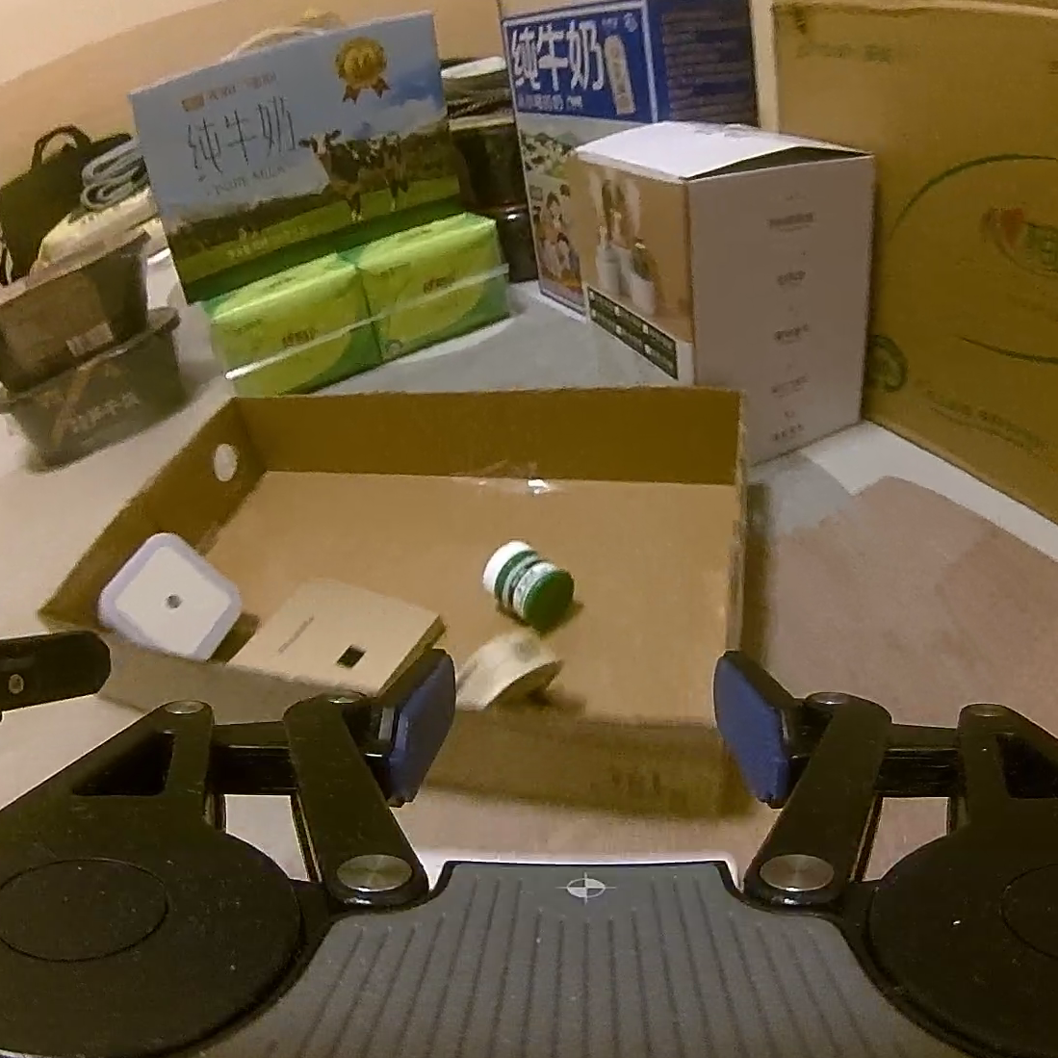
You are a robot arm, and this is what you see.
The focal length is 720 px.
greater camera distance (the small green-and-white jar seen at <528, 581>, the cream roll seen at <510, 665>) ... The small green-and-white jar
3D distance between the cream roll seen at <510, 665> and the small green-and-white jar seen at <528, 581> ... 8cm
the small green-and-white jar seen at <528, 581>_width ... 4cm
farther target (the flat tan card box seen at <340, 634>, the shallow cardboard tray seen at <491, 413>) ... The shallow cardboard tray
